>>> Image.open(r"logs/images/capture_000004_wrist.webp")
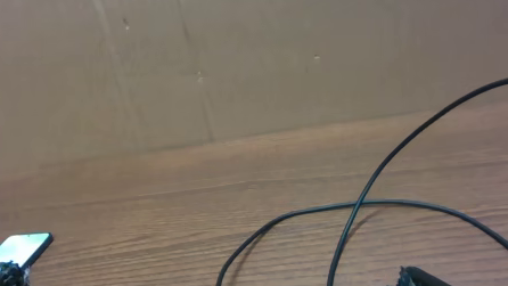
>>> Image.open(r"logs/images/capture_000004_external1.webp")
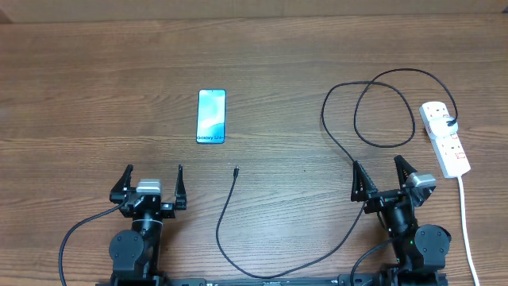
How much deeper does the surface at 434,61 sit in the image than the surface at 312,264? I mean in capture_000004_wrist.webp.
Just about 0.219 m.
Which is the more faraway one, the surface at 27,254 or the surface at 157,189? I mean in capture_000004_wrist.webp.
I'd go with the surface at 157,189.
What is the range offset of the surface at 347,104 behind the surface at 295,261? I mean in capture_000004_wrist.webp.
I'd say 0.254 m.
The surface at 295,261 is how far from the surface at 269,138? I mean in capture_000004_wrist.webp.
Close to 0.290 m.
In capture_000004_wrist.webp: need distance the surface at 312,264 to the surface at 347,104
Just about 0.328 m.
